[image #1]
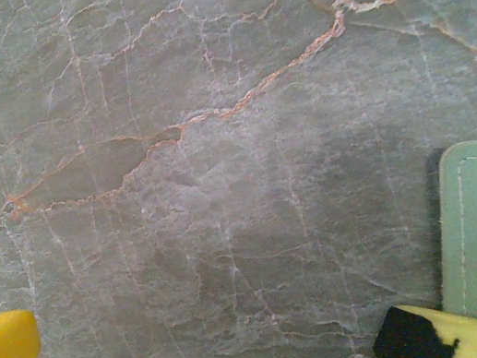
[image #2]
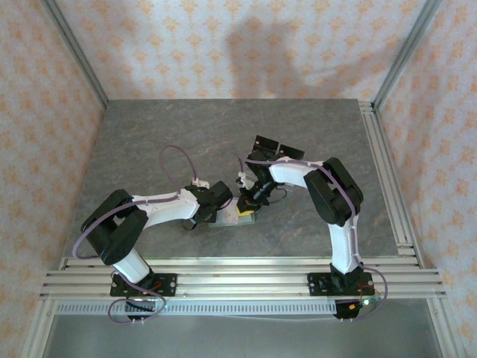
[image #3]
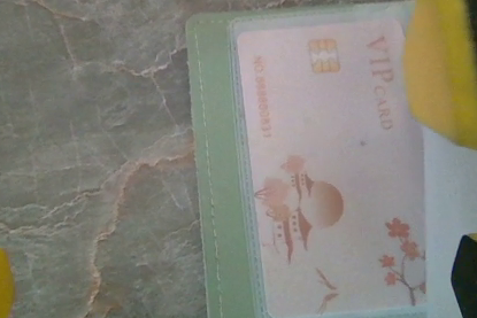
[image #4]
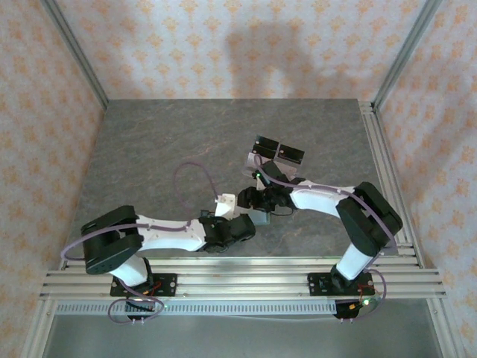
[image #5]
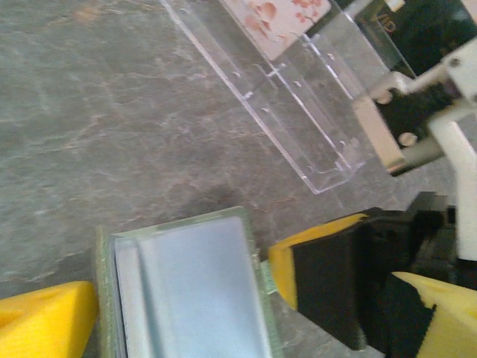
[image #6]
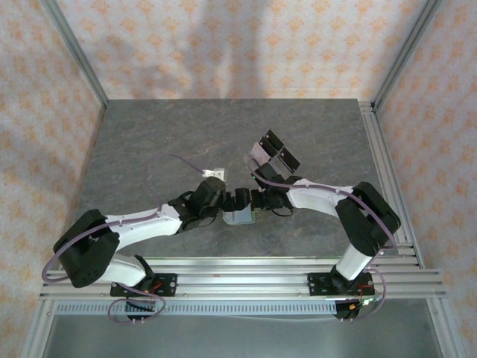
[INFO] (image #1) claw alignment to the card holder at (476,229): 6.1 centimetres right, 2.6 centimetres up
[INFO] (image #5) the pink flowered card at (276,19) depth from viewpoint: 21.6 centimetres
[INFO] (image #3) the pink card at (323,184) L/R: right
